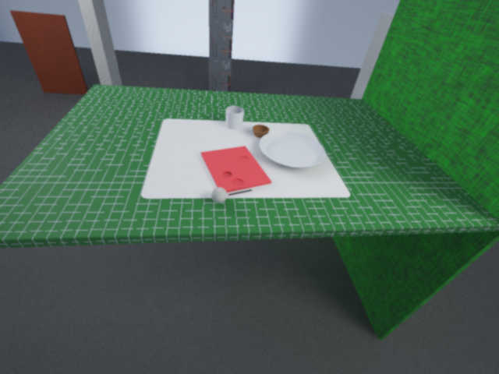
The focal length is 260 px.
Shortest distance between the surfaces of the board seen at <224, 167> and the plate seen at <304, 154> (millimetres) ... 33
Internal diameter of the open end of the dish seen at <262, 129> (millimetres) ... 55
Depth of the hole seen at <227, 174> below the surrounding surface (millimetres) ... 8
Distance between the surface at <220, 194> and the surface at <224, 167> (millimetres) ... 152
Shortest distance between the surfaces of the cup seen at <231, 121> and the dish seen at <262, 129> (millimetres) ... 50
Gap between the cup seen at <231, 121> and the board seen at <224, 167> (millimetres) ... 127
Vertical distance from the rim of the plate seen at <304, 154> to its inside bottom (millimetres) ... 19
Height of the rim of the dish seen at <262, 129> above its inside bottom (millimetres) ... 25
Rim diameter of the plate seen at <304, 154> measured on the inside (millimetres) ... 221
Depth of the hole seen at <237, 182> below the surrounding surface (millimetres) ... 5
